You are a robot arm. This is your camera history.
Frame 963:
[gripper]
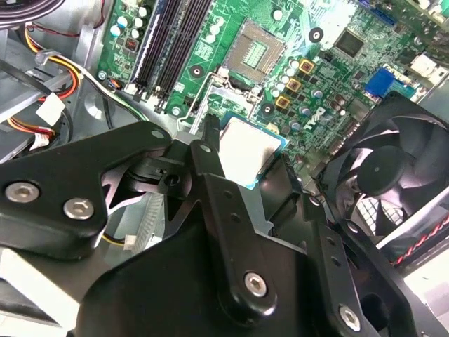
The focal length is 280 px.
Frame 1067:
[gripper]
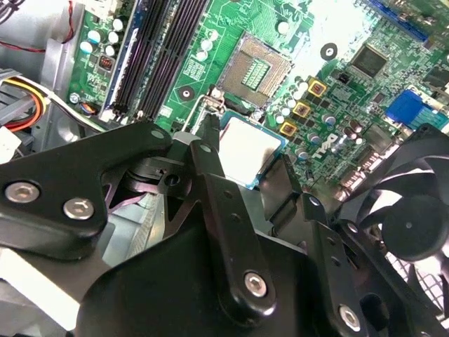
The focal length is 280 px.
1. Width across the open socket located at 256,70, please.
approximately 41 millimeters
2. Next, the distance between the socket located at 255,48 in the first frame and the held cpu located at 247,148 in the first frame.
approximately 127 millimeters
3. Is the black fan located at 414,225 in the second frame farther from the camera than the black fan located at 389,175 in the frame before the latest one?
no
